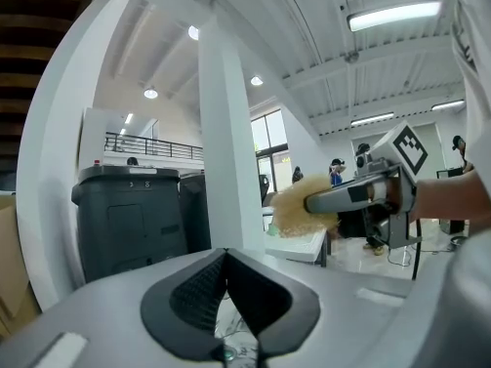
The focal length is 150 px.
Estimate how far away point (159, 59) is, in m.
2.927
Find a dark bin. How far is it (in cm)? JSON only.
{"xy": [130, 224], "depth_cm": 57.7}
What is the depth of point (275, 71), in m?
1.797
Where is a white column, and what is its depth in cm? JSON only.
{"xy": [222, 146], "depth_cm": 75.4}
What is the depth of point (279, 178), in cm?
609.9
